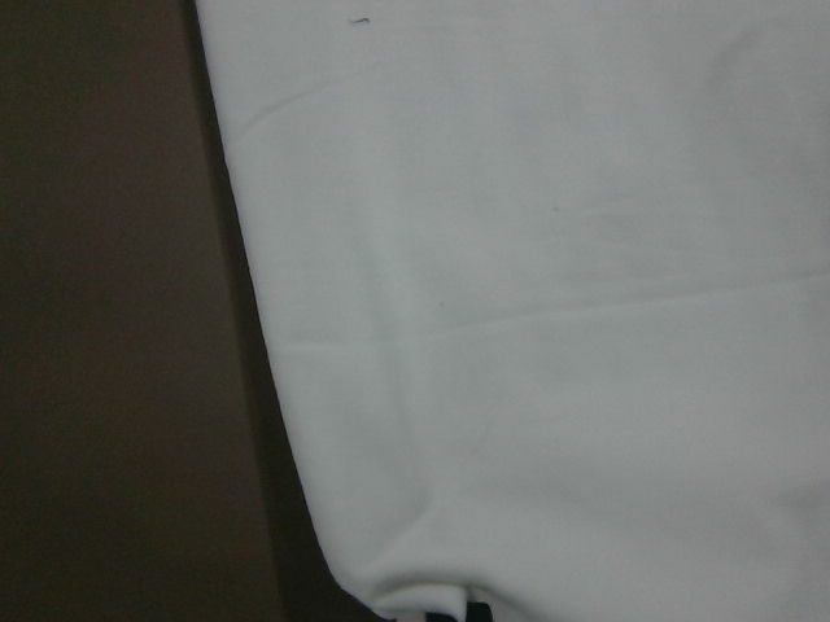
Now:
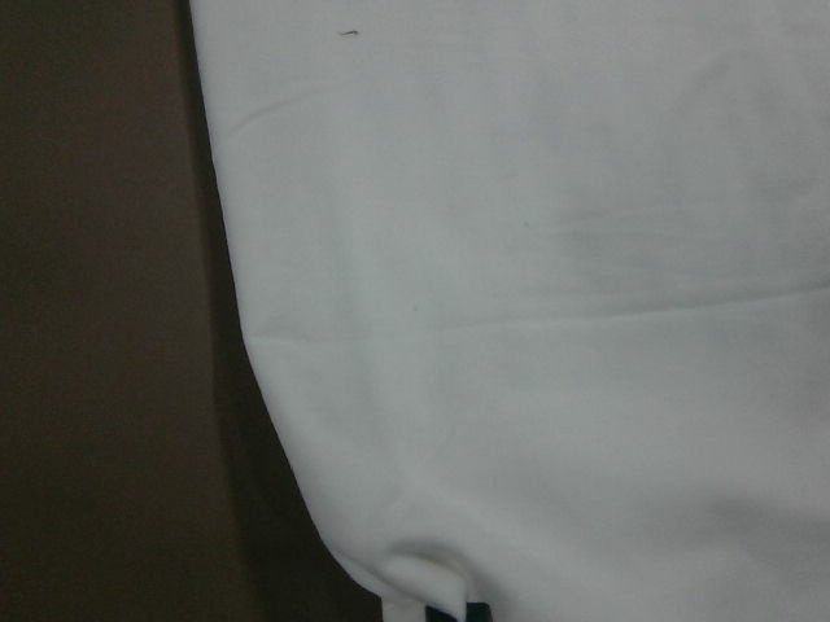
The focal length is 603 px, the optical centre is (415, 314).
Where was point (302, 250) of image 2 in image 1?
[323, 249]
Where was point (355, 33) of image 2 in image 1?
[366, 20]
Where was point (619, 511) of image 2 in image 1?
[668, 506]
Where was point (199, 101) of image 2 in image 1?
[209, 101]
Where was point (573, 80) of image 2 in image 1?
[596, 56]
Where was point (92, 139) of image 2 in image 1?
[103, 146]
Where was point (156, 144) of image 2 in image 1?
[167, 148]
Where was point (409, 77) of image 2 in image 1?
[424, 62]
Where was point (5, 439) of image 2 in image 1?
[30, 459]
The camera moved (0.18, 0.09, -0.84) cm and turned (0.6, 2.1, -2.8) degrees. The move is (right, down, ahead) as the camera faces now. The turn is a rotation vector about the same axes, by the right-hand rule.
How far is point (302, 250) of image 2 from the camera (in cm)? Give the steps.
Same point in image 1: (323, 249)
Lens distortion: small
With the camera's turn undone = (323, 249) rotated by (-0.6, -2.1, 2.8) degrees = (304, 250)
Shift in x = 304 - 302 = 2 px, too small to triangulate
Depth ≈ 20.1 cm
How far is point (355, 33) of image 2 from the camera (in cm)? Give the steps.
Same point in image 1: (366, 20)
Lens distortion: small
With the camera's turn undone = (366, 20) rotated by (-0.6, -2.1, 2.8) degrees = (358, 24)
Shift in y = 24 - 33 = -9 px, too small to triangulate
Depth ≈ 22.8 cm
